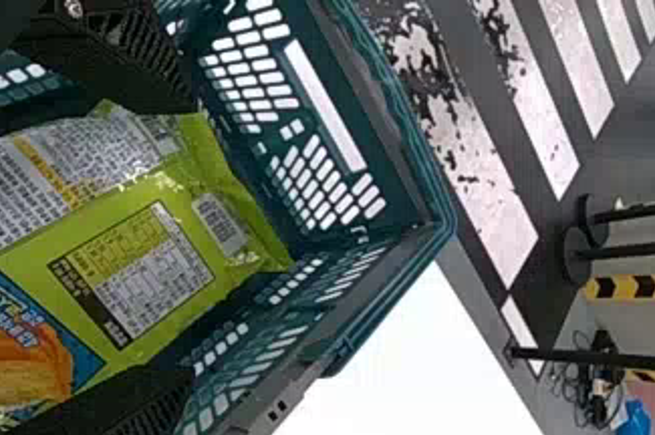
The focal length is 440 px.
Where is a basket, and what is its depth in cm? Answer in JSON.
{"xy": [297, 85], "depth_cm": 27.4}
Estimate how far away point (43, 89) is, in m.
0.256
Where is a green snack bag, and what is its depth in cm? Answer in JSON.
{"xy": [136, 234], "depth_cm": 24.2}
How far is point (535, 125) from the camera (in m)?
2.266
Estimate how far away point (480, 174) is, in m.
1.889
